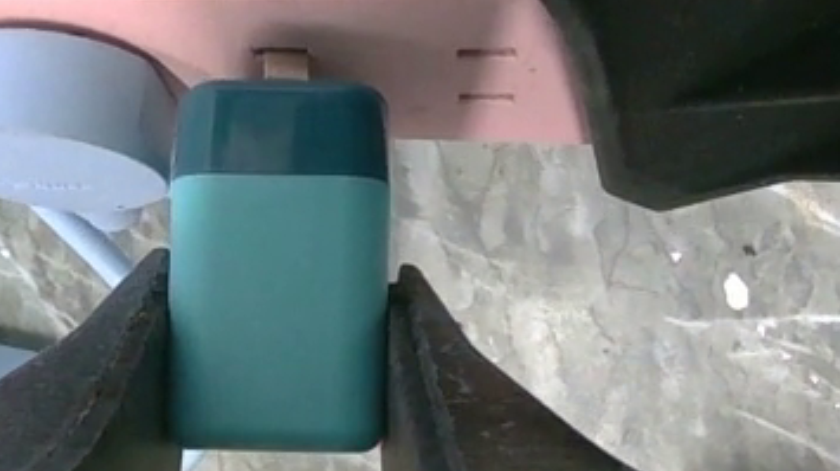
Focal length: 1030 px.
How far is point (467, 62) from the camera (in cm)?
13.9
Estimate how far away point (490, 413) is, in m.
0.091
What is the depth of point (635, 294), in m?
0.240
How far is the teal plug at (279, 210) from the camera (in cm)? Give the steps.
Actual size ~ 4.3 cm
Edges: (274, 448), (282, 81)
Size in the image = sqrt((282 - 274)**2 + (448 - 81)**2) = 367 px
Depth = focal length * actual size / size in the image = 1030 * 4.3 / 367 = 12.1 cm
